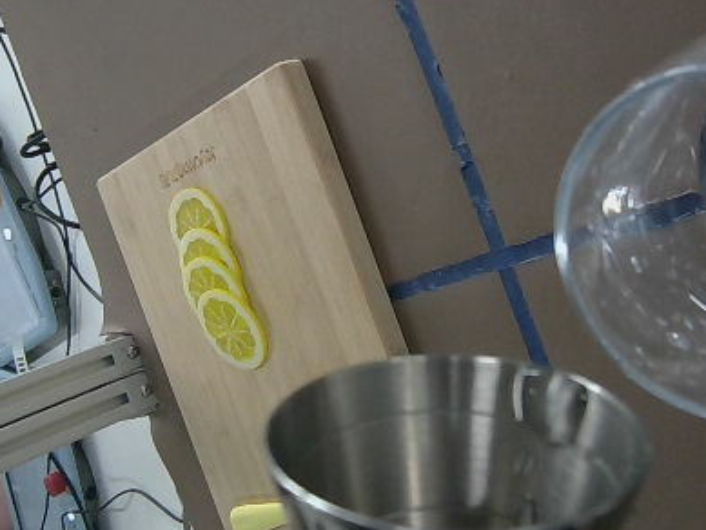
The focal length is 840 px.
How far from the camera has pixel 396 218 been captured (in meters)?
0.457

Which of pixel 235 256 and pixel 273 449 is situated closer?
pixel 273 449

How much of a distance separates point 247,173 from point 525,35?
0.664 ft

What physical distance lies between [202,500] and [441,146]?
0.394 m

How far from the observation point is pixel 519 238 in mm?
405

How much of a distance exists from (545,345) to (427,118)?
12.7 cm

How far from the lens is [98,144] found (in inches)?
25.63

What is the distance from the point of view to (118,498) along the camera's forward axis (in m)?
1.041

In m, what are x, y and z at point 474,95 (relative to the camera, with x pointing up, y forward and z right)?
(0.081, 0.401, 0.058)

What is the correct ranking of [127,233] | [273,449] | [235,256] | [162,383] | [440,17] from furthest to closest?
[162,383]
[127,233]
[235,256]
[440,17]
[273,449]

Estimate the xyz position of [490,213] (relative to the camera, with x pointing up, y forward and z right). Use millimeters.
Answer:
(25, 413, 68)

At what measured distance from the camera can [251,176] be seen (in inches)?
20.01

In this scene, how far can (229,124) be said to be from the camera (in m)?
0.508

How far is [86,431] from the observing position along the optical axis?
646 millimetres

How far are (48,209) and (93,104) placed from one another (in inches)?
10.22

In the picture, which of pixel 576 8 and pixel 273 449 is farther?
pixel 576 8

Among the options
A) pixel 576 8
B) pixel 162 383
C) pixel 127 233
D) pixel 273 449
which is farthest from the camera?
pixel 162 383

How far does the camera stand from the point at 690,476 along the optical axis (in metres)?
0.377

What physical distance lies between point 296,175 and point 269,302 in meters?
0.092

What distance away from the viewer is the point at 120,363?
67.3 centimetres

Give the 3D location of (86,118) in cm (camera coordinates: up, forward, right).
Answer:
(11.3, 65.3, -20.5)

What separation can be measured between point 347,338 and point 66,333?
1.979ft

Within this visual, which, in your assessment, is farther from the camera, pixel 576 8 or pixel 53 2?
pixel 53 2
